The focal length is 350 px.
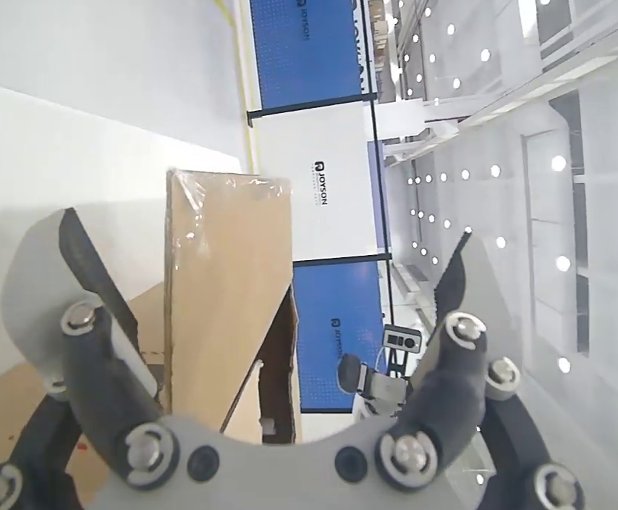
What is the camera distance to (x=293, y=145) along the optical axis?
9.977ft

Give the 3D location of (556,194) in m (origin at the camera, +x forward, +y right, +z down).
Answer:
(4.639, 3.262, -0.794)

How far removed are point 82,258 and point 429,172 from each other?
7384mm

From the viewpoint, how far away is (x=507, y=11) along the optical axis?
176.37 inches

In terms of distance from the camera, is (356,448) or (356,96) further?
(356,96)

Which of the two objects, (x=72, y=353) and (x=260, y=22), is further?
(x=260, y=22)

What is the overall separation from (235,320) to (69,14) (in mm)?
1413

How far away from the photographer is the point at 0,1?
76.1 centimetres

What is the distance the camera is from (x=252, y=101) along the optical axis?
303.7 centimetres

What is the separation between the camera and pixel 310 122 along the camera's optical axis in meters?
2.98

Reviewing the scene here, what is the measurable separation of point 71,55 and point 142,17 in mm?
613

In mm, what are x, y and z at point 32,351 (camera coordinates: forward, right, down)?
(78, -66, 23)

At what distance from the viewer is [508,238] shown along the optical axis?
5.53m

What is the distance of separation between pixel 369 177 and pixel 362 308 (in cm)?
117.8

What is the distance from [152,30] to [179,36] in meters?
0.30

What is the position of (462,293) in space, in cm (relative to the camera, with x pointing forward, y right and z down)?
(10.0, 4.2, 1.0)

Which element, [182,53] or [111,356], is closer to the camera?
[111,356]

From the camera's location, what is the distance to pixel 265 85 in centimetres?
299.7

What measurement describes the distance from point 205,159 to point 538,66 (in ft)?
17.27

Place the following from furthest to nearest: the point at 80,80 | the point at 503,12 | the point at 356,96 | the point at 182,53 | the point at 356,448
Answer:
1. the point at 503,12
2. the point at 356,96
3. the point at 182,53
4. the point at 80,80
5. the point at 356,448

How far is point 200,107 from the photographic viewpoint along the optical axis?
2.06m

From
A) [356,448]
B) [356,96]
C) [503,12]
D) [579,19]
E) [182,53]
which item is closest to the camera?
[356,448]

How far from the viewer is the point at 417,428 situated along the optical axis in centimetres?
6.6
